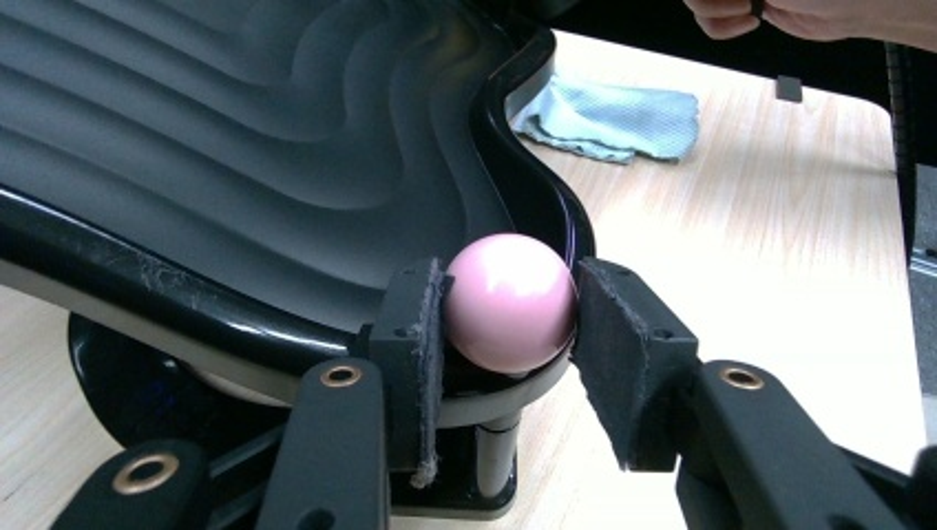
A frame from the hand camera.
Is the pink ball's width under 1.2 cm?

Nope.

